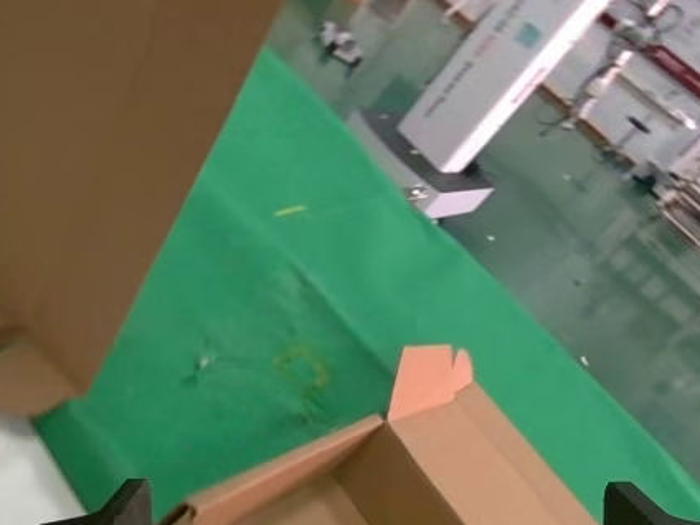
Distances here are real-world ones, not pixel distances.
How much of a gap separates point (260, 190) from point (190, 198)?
98 mm

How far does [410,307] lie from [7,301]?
15.30 inches

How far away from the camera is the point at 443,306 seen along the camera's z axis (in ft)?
2.221

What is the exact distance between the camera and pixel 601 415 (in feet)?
2.325

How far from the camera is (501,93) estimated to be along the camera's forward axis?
91.49 inches

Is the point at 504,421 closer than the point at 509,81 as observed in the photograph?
Yes

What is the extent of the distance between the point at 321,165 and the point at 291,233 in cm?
16.1

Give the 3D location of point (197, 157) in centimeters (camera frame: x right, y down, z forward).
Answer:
(-5.8, -4.0, 24.1)

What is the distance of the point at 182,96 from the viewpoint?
0.234 meters

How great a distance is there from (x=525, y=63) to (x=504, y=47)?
10.3 cm

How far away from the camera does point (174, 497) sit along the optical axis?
33.9cm

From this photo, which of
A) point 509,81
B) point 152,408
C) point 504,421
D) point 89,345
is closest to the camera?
point 89,345

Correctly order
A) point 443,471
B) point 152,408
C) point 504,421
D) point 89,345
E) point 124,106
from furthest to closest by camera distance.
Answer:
point 504,421
point 443,471
point 152,408
point 89,345
point 124,106

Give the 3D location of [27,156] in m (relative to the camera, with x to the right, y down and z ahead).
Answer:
(-0.142, -0.047, 0.277)

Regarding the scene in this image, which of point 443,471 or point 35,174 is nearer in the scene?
point 35,174

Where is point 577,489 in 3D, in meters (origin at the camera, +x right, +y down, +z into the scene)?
(0.199, 0.199, 0.583)

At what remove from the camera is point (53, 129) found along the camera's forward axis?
0.265m

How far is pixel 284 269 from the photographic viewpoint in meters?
0.542

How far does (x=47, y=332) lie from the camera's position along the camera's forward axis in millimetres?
320

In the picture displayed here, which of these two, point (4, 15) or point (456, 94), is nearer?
point (4, 15)

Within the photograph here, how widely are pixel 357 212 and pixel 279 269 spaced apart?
0.195 meters

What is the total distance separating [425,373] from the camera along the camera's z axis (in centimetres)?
48.2

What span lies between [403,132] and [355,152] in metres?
1.783
